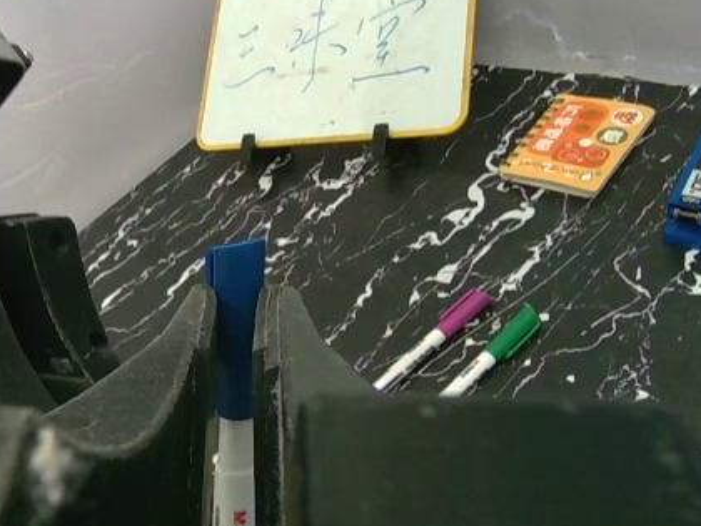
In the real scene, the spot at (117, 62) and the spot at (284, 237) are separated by 320mm, point to point.
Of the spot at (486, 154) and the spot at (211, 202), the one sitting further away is the spot at (211, 202).
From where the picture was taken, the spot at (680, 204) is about 418mm away.
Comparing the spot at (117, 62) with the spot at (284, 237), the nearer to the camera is the spot at (284, 237).
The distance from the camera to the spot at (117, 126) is 738mm.
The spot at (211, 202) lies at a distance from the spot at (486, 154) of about 276mm.
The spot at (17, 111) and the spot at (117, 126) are 116mm apart.
